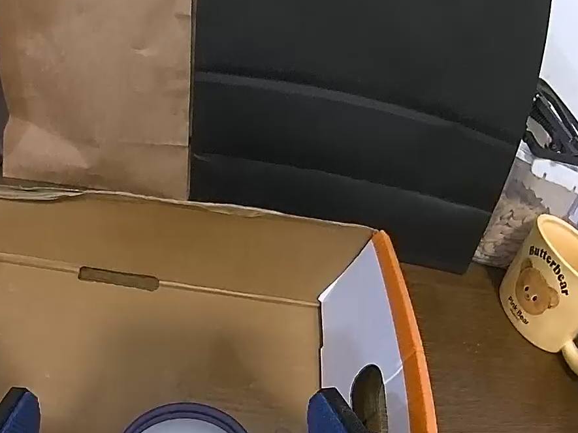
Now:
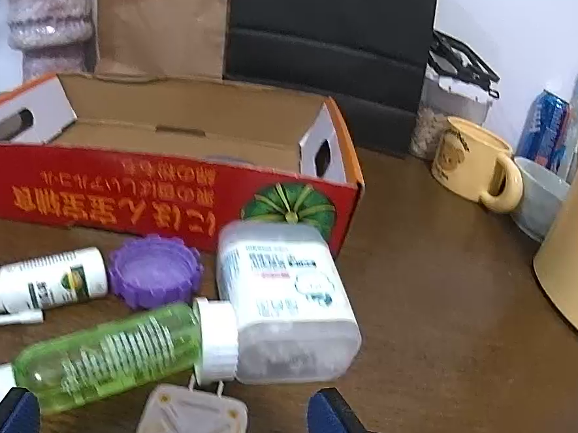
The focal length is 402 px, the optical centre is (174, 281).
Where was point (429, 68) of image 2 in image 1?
[523, 143]
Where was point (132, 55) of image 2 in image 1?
[50, 112]
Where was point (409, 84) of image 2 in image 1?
[491, 171]
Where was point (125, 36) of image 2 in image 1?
[36, 83]
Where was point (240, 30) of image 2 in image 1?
[217, 75]
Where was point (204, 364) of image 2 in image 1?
out of view
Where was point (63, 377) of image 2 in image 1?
out of view
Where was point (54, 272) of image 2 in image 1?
out of view
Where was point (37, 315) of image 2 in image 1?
out of view
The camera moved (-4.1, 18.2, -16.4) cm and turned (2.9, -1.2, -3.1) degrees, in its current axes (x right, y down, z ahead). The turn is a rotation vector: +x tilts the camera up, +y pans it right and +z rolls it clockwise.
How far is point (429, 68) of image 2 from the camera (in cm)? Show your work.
In image 1: (523, 143)
Lens distortion: too large to triangulate
Estimated depth ≈ 36.9 cm
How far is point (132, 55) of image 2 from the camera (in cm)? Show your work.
In image 1: (50, 112)
Lens distortion: too large to triangulate
Estimated depth ≈ 51.5 cm
